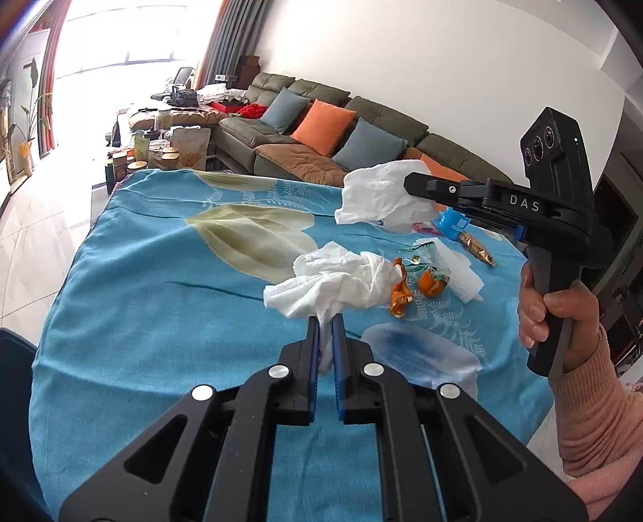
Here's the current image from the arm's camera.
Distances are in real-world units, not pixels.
| distance from pixel [433, 316] to pixel [486, 306] | 5.1 inches |
| pixel [517, 376] range from camera | 8.4 inches |
| depth of pixel [466, 295] | 11.5 inches |
| which farther pixel [486, 306] vs pixel [132, 294] | pixel [486, 306] |
| pixel [433, 316] depth estimate | 10.0 inches |
